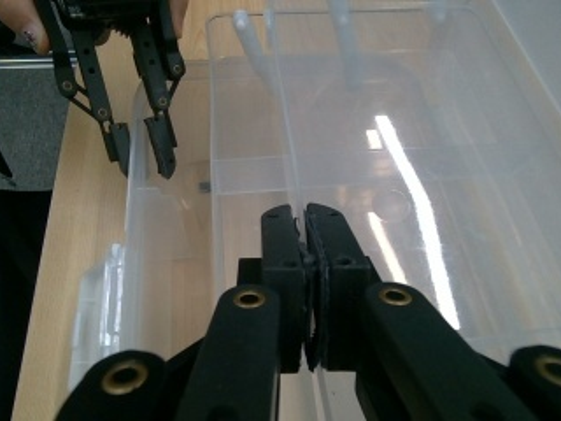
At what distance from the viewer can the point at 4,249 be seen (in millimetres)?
304

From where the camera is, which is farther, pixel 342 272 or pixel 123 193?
pixel 123 193

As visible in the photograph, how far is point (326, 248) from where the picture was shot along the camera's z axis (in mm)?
86

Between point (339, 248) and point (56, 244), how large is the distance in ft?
0.92

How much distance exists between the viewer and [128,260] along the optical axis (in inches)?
7.52

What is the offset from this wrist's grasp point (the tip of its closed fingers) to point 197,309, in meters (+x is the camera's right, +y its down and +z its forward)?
(-0.066, 0.066, 0.164)

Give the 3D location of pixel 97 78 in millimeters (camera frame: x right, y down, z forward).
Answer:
(-105, -76, 213)

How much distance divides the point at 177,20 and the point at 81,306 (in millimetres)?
179

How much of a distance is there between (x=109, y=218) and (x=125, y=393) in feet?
0.93

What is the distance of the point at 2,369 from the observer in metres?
0.25

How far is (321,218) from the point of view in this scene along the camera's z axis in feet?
0.34

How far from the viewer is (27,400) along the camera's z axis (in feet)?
0.78

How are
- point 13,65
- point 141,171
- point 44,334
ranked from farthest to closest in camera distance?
1. point 13,65
2. point 44,334
3. point 141,171

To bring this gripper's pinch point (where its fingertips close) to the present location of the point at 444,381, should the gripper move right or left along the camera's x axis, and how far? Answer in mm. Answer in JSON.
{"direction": "right", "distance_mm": 17}

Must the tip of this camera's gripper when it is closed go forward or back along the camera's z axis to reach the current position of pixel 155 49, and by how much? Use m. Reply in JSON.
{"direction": "forward", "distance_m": 0.115}

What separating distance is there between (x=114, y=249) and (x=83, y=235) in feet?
0.43

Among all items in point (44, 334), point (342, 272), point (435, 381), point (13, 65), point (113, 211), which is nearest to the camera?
point (435, 381)

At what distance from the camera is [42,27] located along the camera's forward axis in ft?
0.63

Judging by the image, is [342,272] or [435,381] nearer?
[435,381]

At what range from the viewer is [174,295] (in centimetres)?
28.1

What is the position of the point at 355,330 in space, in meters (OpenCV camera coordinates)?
(0.016, 0.025, 0.081)

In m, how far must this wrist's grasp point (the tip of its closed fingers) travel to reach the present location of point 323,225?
0.02

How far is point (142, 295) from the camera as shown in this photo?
7.67 inches

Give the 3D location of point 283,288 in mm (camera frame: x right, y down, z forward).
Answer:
(1, 16, 79)

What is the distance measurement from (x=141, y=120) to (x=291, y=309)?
19.5 centimetres

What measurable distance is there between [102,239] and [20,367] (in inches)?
4.04

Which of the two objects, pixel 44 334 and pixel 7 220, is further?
pixel 7 220
